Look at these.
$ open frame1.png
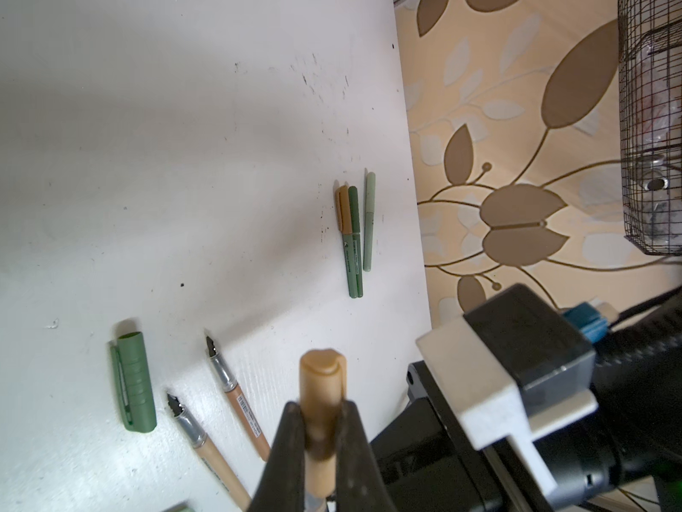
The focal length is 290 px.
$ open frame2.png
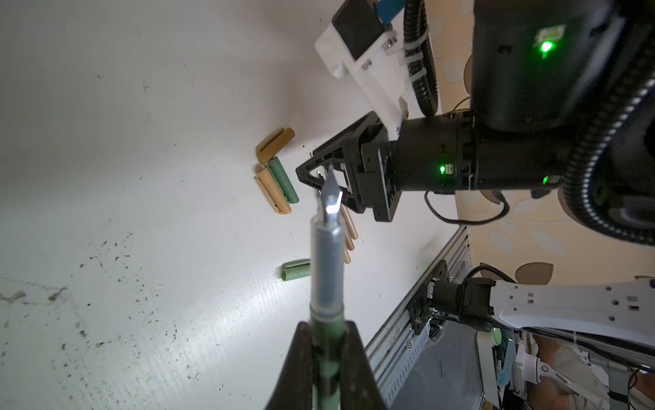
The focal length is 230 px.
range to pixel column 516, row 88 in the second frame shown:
109 mm
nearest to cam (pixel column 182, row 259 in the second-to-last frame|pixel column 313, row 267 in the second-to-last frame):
Pixel column 182, row 259 in the second-to-last frame
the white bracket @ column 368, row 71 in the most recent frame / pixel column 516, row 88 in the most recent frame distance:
90 mm
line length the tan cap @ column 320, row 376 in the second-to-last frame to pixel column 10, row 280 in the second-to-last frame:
166 mm
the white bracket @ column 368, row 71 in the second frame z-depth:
164 mm
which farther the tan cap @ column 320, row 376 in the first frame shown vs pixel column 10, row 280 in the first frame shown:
Pixel column 10, row 280 in the first frame shown
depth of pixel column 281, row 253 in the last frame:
279 mm
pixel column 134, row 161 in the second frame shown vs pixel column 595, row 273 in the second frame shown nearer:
Pixel column 134, row 161 in the second frame shown
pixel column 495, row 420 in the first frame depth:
98 mm
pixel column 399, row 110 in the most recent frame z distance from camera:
183 mm
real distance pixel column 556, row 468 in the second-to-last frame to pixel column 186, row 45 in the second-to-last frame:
339 mm
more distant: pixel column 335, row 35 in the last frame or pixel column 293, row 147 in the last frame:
Pixel column 293, row 147 in the last frame
